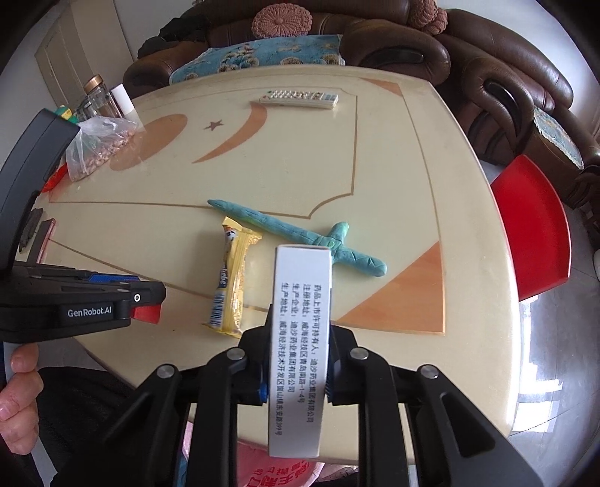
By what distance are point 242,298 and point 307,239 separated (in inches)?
3.02

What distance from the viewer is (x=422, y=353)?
0.16 m

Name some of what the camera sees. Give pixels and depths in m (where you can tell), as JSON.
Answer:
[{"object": "yellow candy wrapper", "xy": [234, 284], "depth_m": 0.177}, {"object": "white medicine box", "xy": [300, 348], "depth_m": 0.073}, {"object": "table", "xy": [431, 187], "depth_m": 0.245}, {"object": "remote", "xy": [300, 98], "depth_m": 0.340}, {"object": "red stool", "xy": [532, 224]}, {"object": "teal clay sword", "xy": [300, 232], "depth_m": 0.210}]

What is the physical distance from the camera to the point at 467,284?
0.605 ft

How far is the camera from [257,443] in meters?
0.14

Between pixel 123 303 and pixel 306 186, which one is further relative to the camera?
pixel 306 186

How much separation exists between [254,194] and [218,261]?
3.51 inches

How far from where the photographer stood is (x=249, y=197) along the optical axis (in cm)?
25.5

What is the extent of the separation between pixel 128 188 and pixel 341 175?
0.34m

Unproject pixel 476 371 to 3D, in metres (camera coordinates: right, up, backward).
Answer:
(0.166, -0.109, -0.144)

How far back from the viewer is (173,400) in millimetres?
51

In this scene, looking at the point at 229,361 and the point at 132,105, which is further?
the point at 132,105

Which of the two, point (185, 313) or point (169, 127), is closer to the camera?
point (185, 313)

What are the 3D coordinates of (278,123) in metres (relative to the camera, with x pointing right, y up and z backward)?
(-0.030, 0.209, -0.330)

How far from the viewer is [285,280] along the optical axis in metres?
0.08

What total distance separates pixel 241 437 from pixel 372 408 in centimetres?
15.9

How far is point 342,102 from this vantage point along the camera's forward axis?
357 mm

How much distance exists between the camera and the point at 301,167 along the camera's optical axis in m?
0.27
